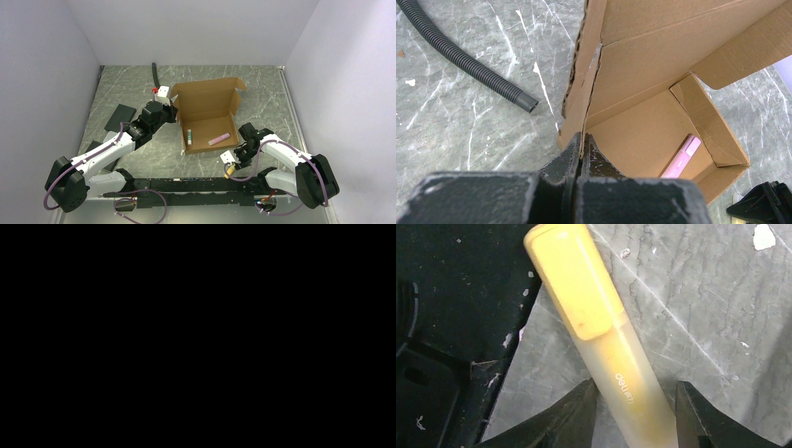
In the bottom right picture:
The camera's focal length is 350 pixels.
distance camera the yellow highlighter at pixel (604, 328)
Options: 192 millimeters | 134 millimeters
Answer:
134 millimeters
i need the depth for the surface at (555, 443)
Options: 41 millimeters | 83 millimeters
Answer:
83 millimeters
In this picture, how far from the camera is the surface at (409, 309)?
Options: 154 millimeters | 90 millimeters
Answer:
154 millimeters
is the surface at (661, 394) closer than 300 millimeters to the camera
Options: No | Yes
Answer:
Yes
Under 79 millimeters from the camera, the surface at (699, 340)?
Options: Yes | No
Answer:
No
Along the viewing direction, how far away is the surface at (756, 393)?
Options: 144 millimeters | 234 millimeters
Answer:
144 millimeters
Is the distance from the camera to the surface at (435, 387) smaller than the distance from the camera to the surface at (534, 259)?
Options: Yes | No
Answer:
No
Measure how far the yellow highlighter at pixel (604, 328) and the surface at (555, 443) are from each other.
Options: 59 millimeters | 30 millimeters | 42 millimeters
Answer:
59 millimeters
